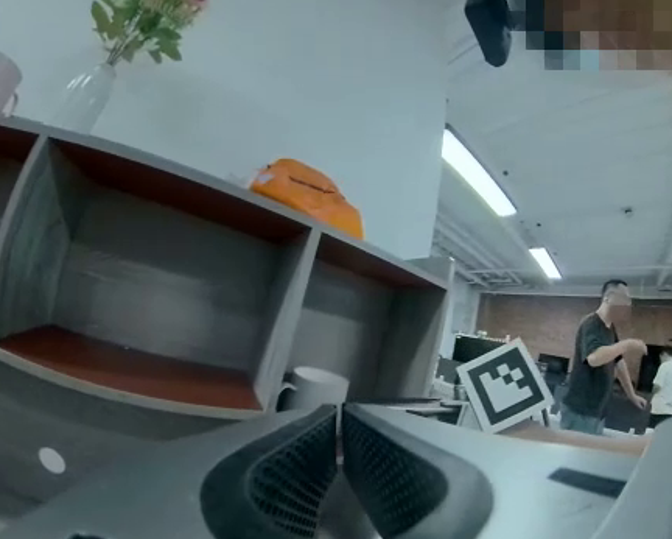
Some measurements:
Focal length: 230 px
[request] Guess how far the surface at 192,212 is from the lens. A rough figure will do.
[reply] around 30cm
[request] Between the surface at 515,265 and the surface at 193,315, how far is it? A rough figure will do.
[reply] around 501cm
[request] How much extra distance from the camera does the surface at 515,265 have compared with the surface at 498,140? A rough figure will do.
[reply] around 209cm
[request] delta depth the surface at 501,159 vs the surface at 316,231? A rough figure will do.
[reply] around 162cm
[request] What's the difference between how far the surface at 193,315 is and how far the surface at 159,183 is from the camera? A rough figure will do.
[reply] around 8cm
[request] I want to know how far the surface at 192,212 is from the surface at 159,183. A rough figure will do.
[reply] around 8cm
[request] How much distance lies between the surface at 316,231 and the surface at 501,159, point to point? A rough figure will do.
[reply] around 250cm
